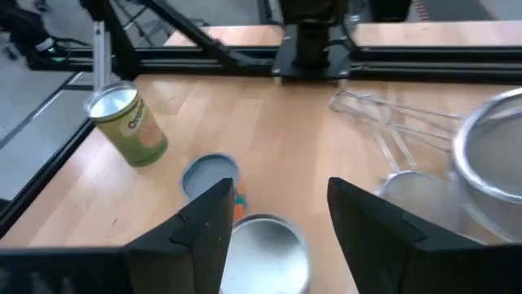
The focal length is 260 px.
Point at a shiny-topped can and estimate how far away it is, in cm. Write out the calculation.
Position in the image: (120, 114)
Edge pixels: (103, 86), (150, 163)
Size in pixels = √((150 - 103)² + (163 - 86)²) = 90 px
Actual size ≈ 11.8 cm
Depth = focal length × actual size / size in pixels = 260 × 11.8 / 90 = 34.1 cm
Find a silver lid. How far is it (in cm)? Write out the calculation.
Position in the image: (109, 100)
Edge pixels: (87, 111), (135, 87)
Size in pixels = √((135 - 87)² + (111 - 87)²) = 54 px
Actual size ≈ 6.3 cm
Depth = focal length × actual size / size in pixels = 260 × 6.3 / 54 = 30.3 cm
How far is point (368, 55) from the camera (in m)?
0.444
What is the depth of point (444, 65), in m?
0.401
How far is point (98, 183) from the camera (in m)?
0.371
